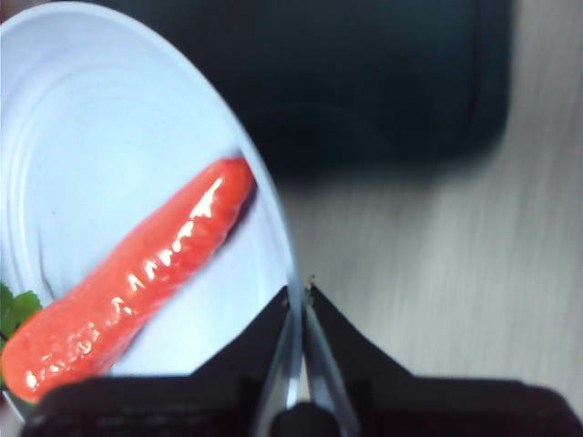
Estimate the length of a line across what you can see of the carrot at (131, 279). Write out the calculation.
Real span ≈ 3.0 cm
Endpoints: (109, 253), (157, 309)
Span in the image = √((157 - 109)² + (309 - 253)²) = 74 px
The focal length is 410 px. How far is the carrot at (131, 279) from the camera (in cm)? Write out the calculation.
Distance = focal length × real span / span in the image = 410 × 3.0 / 74 = 16.6 cm
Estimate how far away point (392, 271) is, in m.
0.206
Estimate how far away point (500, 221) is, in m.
0.184
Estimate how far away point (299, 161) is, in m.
0.216
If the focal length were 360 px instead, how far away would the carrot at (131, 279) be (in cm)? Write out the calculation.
Distance = focal length × real span / span in the image = 360 × 3.0 / 74 = 14.6 cm
